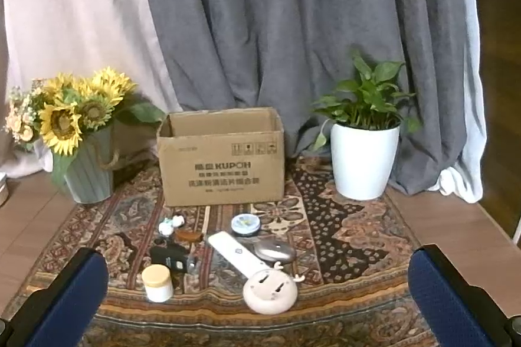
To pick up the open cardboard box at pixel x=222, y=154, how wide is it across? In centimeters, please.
22.8 cm, roughly.
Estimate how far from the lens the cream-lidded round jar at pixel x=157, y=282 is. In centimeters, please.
It's about 44.3 cm away.
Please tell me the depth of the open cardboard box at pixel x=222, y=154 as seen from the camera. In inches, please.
25.3 in from the camera.
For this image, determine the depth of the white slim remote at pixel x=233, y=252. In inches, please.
Looks like 21.3 in.
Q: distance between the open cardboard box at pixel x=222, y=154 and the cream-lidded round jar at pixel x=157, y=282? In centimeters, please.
The distance is about 26.7 cm.
